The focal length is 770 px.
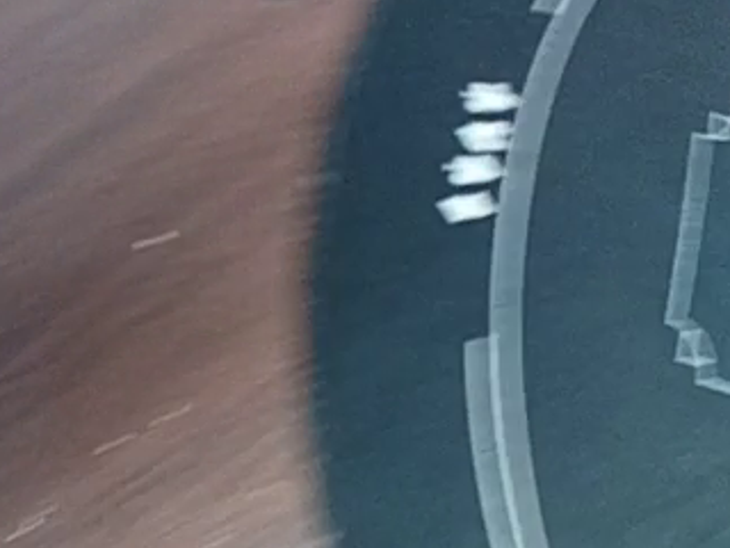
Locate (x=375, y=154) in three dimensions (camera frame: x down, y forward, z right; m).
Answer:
(-0.032, 0.201, 0.003)

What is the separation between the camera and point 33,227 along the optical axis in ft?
0.62

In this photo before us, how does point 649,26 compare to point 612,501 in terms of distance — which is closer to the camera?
point 612,501

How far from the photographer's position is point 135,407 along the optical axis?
18.5cm

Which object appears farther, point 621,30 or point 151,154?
point 621,30

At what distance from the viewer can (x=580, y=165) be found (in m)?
0.21

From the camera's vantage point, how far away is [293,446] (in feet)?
0.62

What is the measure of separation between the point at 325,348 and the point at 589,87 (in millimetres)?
108

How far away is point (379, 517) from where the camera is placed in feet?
0.62

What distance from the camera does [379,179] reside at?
0.20 m

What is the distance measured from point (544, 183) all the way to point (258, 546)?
12.3cm

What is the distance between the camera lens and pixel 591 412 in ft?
0.66

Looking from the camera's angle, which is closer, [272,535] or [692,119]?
[272,535]

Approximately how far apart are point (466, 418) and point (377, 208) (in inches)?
2.32

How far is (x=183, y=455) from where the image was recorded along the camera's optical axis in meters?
0.18

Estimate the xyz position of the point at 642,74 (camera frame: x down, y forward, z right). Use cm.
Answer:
(-6.1, 21.8, 8.4)

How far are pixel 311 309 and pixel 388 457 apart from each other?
0.04m

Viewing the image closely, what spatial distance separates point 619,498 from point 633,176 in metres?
0.09

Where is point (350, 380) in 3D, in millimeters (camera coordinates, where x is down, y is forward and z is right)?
(27, 192, -4)

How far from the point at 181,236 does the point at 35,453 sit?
68mm

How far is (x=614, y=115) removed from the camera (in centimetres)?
21.4
